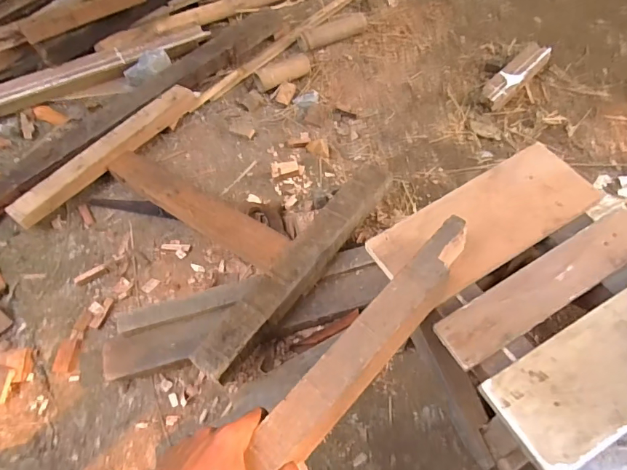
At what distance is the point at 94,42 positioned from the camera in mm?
1128

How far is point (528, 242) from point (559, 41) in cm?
88.1

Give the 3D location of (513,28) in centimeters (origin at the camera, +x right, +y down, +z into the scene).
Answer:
(53.1, -54.6, 117.8)

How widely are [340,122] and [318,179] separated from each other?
19.2 centimetres

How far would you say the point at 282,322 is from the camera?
0.70 meters

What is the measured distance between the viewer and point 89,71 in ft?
3.63

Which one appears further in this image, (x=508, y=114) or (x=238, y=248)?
(x=508, y=114)

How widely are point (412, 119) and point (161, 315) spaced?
691 millimetres

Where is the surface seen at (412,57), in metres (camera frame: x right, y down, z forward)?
(0.254, -0.458, 1.145)

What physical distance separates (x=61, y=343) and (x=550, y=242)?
77.4 cm

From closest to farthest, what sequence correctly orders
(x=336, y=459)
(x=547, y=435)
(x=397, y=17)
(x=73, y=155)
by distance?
(x=547, y=435) → (x=336, y=459) → (x=73, y=155) → (x=397, y=17)

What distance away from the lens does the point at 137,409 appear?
0.70 m

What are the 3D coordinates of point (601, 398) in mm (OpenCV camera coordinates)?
(275, 156, 424)

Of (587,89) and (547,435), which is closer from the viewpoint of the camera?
(547,435)

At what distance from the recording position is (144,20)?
4.094 feet

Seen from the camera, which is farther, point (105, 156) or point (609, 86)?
point (609, 86)

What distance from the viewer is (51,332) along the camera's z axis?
786 millimetres

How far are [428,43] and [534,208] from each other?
78.8cm

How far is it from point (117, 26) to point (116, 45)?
7.1cm

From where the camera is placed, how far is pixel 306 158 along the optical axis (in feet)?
3.17

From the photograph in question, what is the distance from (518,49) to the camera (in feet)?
3.69

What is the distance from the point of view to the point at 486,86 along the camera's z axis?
3.347ft

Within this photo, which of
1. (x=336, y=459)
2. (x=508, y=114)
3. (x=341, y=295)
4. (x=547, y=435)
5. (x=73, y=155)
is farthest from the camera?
(x=508, y=114)
